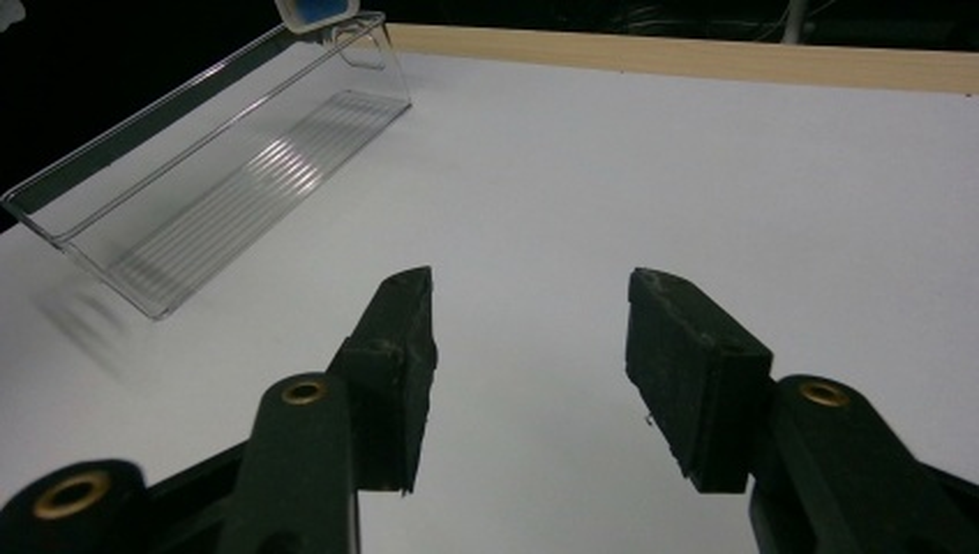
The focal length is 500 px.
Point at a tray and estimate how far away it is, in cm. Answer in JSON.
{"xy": [181, 190], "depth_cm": 40.4}
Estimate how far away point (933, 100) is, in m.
0.28
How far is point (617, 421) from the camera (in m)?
0.20
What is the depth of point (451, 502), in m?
0.19
